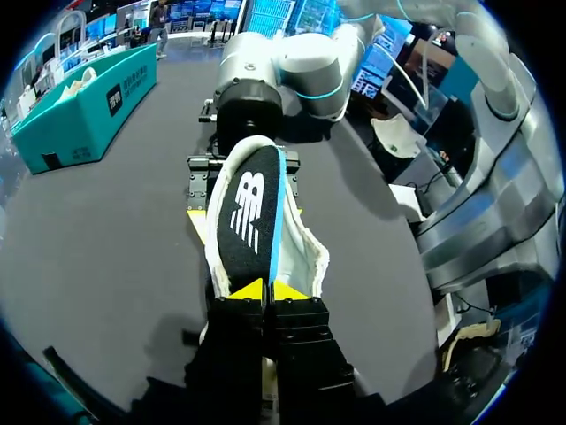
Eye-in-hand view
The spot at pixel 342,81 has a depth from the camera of 10.7 in.
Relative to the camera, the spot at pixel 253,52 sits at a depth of 8.3 in.
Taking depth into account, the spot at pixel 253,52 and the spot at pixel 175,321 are 14.7 in apart.
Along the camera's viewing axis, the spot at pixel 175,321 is 6.0 in out.
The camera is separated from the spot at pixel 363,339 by 7.4 in.
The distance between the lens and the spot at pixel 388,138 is 60.7 in.
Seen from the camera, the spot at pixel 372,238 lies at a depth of 11.2 in.
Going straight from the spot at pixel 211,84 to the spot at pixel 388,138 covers 69.2 in.
